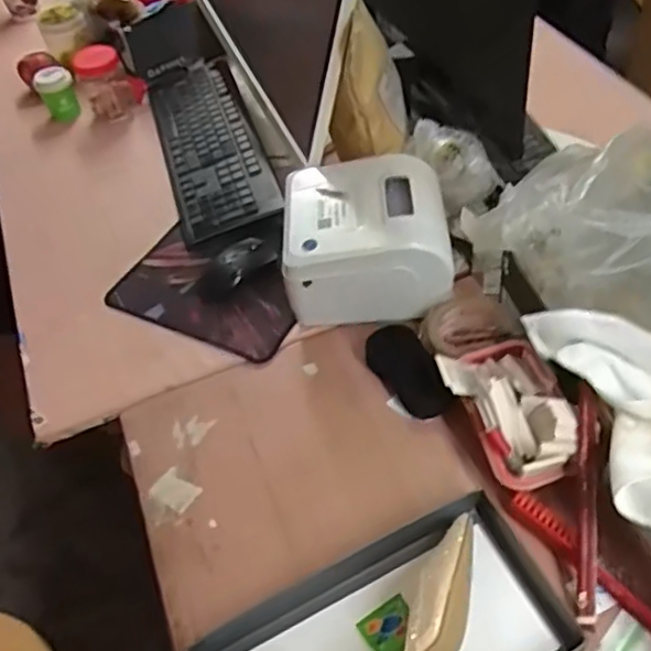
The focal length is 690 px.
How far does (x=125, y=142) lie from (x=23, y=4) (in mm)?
457

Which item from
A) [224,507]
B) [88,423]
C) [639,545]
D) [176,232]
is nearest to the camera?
[639,545]

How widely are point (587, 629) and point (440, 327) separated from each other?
0.36 m

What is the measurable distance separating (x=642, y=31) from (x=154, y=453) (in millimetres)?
1789

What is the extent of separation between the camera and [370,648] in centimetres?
62.1

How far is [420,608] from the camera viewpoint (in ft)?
1.82

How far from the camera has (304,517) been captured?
72.2cm

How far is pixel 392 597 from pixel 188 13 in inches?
40.01

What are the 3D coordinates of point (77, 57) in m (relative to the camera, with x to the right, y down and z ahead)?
(-0.388, -0.424, 1.130)

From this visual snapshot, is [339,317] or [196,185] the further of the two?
[196,185]

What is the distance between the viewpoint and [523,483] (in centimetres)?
64.2

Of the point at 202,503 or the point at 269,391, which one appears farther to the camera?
the point at 269,391

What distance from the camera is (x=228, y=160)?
1.04 meters

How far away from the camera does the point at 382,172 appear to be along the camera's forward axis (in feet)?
2.73

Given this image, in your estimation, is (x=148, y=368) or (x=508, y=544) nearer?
(x=508, y=544)

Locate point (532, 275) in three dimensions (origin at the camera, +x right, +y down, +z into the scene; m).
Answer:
(0.235, -0.056, 0.768)

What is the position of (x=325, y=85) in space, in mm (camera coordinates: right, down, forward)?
(1, -286, 824)

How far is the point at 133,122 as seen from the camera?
1154 millimetres

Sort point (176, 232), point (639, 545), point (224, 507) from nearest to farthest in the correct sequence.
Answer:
point (639, 545) < point (224, 507) < point (176, 232)

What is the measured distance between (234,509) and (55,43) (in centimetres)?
93.1

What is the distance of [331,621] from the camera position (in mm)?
637

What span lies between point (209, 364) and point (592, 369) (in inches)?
17.61

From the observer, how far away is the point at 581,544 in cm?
61.1
